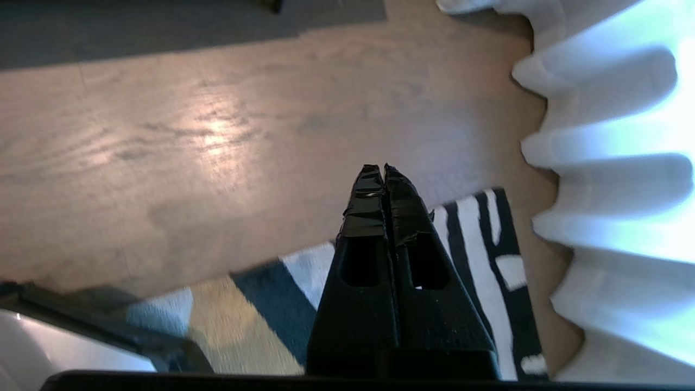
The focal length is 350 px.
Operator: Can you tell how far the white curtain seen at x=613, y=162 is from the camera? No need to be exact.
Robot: 67 cm
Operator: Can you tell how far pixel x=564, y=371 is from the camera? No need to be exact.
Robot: 80 cm
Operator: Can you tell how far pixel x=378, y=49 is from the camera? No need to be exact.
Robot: 70 cm
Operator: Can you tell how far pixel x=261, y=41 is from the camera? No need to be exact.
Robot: 64 cm
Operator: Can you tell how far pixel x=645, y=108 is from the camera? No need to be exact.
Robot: 59 cm
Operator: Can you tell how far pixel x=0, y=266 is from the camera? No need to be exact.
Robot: 52 cm
